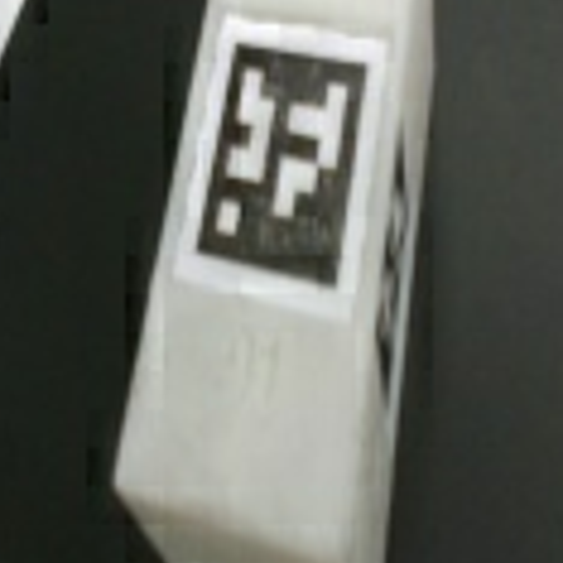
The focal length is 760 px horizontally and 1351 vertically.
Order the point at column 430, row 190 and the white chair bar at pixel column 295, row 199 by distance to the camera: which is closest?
white chair bar at pixel column 295, row 199
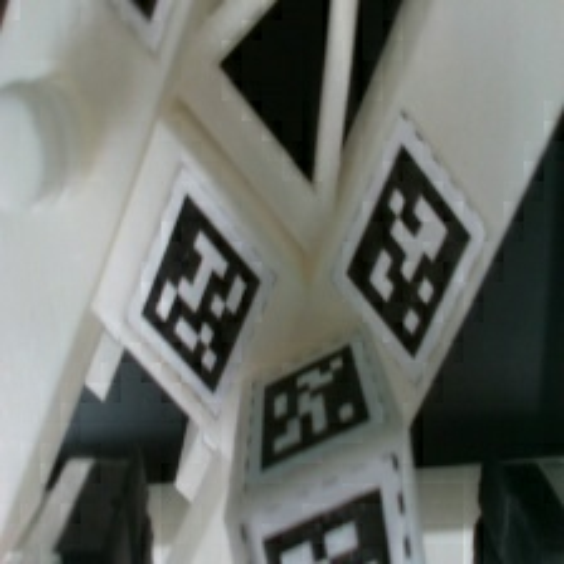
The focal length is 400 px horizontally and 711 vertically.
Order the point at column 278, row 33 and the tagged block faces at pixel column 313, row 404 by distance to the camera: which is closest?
tagged block faces at pixel column 313, row 404
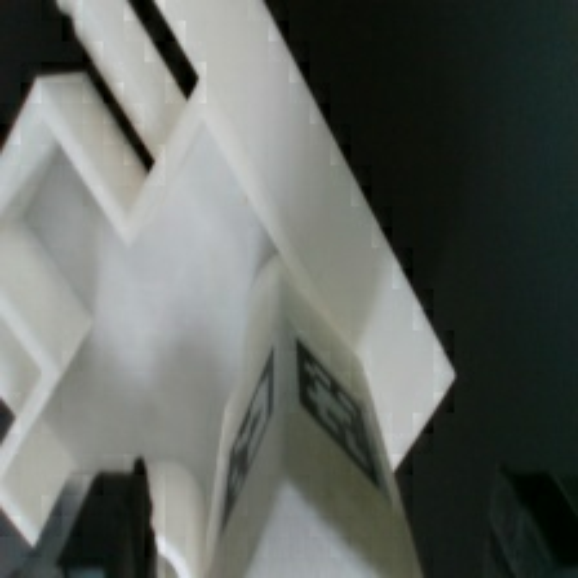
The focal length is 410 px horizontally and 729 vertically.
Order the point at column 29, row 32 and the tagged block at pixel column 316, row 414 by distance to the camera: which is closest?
tagged block at pixel column 316, row 414
